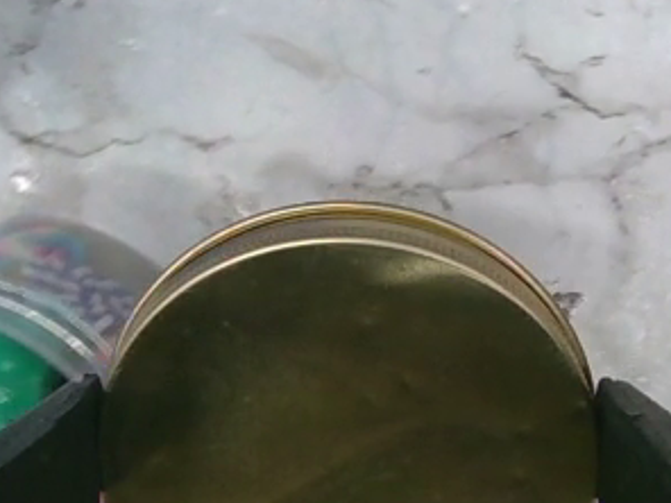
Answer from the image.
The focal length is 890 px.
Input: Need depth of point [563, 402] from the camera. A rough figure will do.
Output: 133mm.
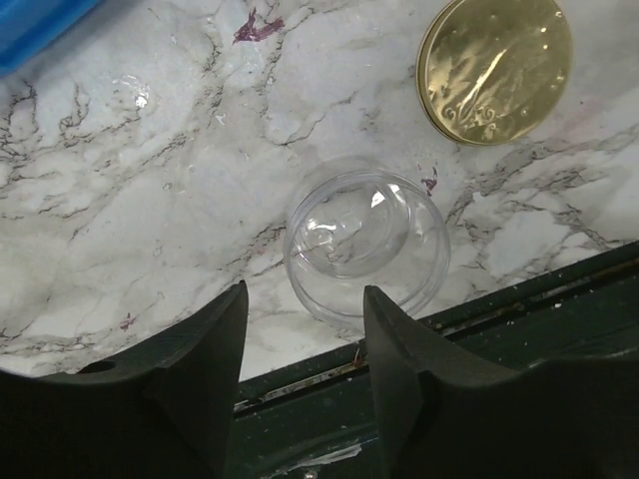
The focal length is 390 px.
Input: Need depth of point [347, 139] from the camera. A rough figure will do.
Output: 232mm.
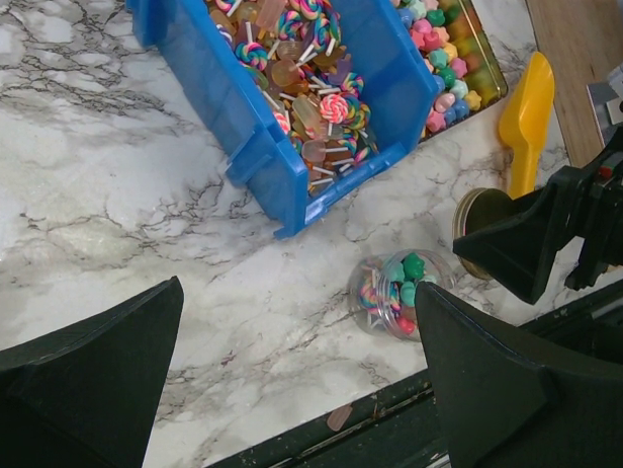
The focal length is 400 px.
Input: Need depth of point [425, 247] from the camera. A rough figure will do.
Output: 429mm.
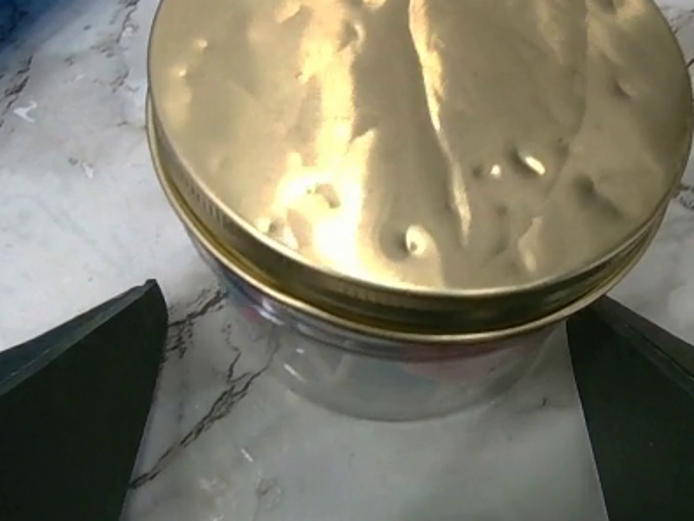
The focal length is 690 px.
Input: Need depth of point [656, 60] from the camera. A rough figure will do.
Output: 102mm.
